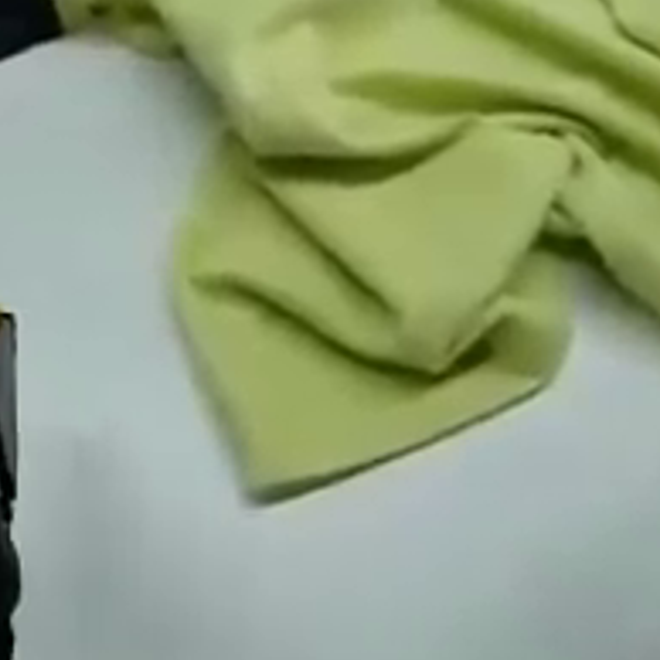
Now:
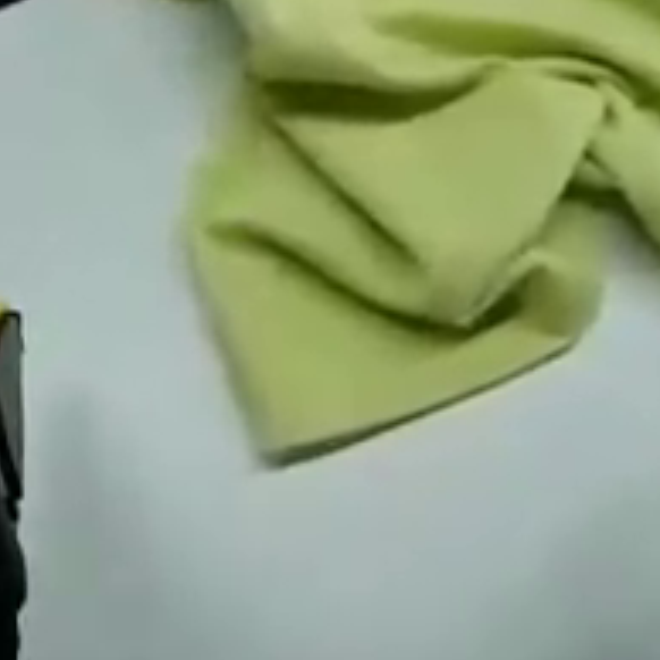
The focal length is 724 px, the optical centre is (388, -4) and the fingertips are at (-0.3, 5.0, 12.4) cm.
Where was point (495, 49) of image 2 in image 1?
[464, 105]
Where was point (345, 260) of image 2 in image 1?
[324, 310]
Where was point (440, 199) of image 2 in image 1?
[413, 251]
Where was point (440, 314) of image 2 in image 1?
[414, 360]
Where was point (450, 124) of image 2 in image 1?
[422, 180]
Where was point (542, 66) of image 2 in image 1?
[510, 120]
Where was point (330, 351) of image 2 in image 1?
[311, 396]
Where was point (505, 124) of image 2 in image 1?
[474, 178]
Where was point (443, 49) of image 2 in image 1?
[414, 107]
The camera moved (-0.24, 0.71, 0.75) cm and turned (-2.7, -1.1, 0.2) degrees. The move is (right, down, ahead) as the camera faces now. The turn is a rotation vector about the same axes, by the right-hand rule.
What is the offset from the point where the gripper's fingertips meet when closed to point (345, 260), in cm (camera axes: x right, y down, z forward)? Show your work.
Same point in image 1: (324, 310)
Lens distortion: too large to triangulate
Depth ~ 15.4 cm
Right of the camera ~ -1.0 cm
Down from the camera ~ 5.9 cm
From the fingertips = (right, down, depth) - fingertips = (-1.0, 5.9, 15.4) - (-0.3, 5.0, 12.4) = (-0.7, 0.9, 3.0) cm
If I closed now, would that point be between the fingertips? no
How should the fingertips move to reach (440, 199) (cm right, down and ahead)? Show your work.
Same point in image 1: (413, 251)
Lens distortion: too large to triangulate
Depth ~ 16.3 cm
Right of the camera = (x - centre x) * depth / focal length = (440 - 388) * 16.3 / 724 = 1.2 cm
Down from the camera = (y - centre y) * depth / focal length = (199 - (-4)) * 16.3 / 724 = 4.6 cm
From the fingertips = (right, down, depth) - fingertips = (1.2, 4.6, 16.3) - (-0.3, 5.0, 12.4) = (1.5, -0.4, 3.9) cm
If I closed now, would that point be between the fingertips? no
